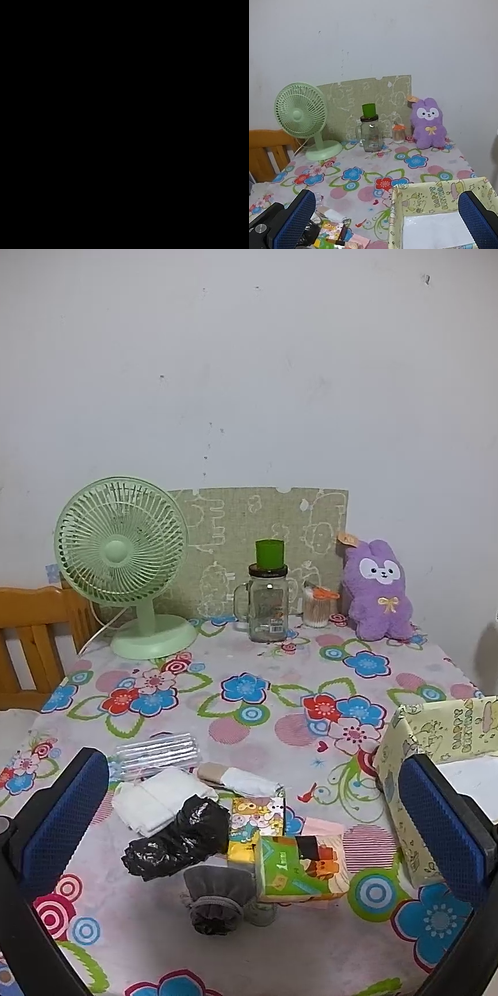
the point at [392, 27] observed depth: 0.663 meters
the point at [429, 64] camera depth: 0.697 meters
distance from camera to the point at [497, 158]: 0.784 meters
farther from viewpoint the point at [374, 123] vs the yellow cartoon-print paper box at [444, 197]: the point at [374, 123]
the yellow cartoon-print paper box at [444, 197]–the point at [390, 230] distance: 0.149 meters
